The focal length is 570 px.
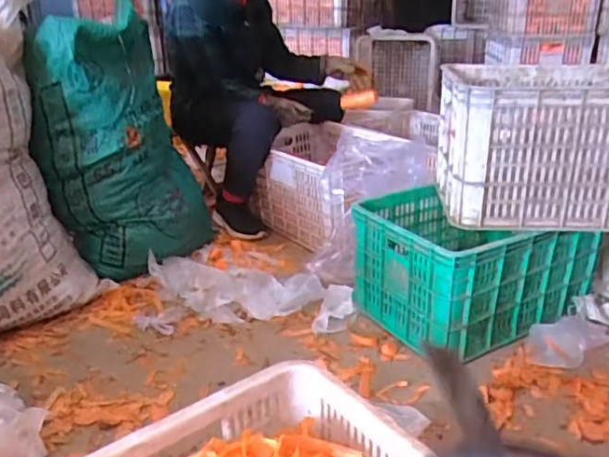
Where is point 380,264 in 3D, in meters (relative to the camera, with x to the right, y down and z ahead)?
(0.164, 0.078, 1.223)

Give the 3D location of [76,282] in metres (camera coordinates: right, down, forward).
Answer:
(-0.551, 0.130, 1.395)

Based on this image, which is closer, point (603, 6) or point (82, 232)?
point (82, 232)

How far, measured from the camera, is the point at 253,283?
1404 mm

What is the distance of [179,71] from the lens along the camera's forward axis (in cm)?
185.3

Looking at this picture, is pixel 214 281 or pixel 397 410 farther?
pixel 214 281

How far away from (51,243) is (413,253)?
83.9cm

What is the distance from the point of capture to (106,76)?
1.35 m

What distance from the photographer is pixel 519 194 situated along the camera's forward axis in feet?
3.58

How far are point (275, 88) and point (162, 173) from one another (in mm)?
992

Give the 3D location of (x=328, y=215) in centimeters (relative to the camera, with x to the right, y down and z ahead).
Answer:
(6.9, -3.5, 158.6)

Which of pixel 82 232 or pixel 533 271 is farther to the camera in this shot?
pixel 82 232

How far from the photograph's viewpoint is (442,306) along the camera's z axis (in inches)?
42.87

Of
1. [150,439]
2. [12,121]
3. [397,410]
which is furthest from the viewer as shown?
[12,121]

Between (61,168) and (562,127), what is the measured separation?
112.5 cm

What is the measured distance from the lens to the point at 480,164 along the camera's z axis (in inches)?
42.92

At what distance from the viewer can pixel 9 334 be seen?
129.7 cm

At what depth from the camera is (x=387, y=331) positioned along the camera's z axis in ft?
4.05

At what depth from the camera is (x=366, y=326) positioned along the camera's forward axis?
1.26 meters

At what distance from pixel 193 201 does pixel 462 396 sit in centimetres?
135.6

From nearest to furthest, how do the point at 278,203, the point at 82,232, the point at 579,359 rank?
the point at 579,359 < the point at 82,232 < the point at 278,203

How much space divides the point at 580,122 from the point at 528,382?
49.6 centimetres

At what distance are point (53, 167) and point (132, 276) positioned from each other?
13.16 inches
